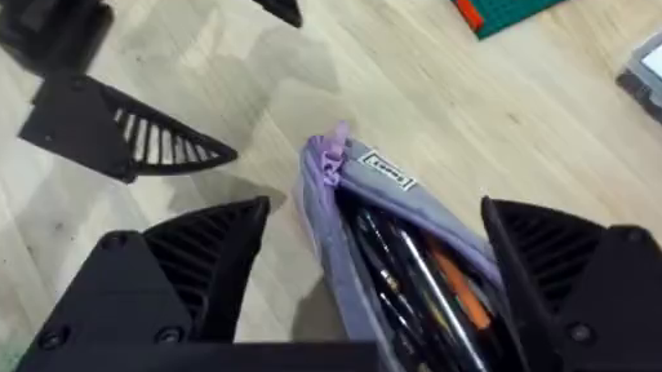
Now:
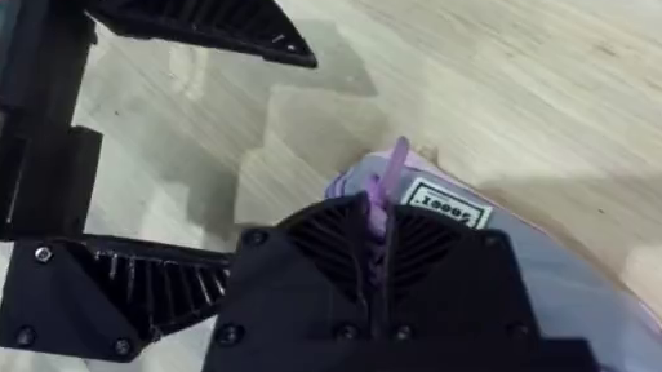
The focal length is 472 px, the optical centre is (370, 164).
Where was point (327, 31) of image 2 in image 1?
[326, 49]
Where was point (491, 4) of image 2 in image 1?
[448, 68]
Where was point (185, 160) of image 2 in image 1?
[185, 109]
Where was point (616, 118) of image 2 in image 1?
[510, 162]
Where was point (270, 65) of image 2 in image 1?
[279, 61]
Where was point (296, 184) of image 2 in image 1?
[271, 149]
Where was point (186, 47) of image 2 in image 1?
[216, 30]
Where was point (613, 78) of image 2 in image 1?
[514, 137]
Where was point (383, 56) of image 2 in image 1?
[365, 79]
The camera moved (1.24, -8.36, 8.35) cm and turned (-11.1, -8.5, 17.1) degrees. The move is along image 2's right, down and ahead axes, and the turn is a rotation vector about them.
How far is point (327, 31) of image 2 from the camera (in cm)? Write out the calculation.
In image 1: (326, 49)
Lens distortion: small
Without the rotation = (326, 49) rotated by (11.1, 8.5, -17.1) degrees = (347, -42)
Shift in y = -42 - 31 = -73 px
Pixels from centre = -42 - 164 = -206 px
Depth = (focal length * move down - pixels from centre * move ahead) / shift = (472 * (-8.36) - (-206) * 8.35) / (-73) = (-3945.92 - (-1720.1)) / (-73) = -2225.82 / (-73) = 30.5 cm
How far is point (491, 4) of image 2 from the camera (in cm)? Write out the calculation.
In image 1: (448, 68)
Lens distortion: small
Without the rotation = (448, 68) rotated by (11.1, 8.5, -17.1) degrees = (479, -69)
Shift in y = -69 - 4 = -73 px
Pixels from centre = -69 - 164 = -233 px
Depth = (focal length * move down - pixels from centre * move ahead) / shift = (472 * (-8.36) - (-233) * 8.35) / (-73) = (-3945.92 - (-1945.55)) / (-73) = -2000.37 / (-73) = 27.4 cm
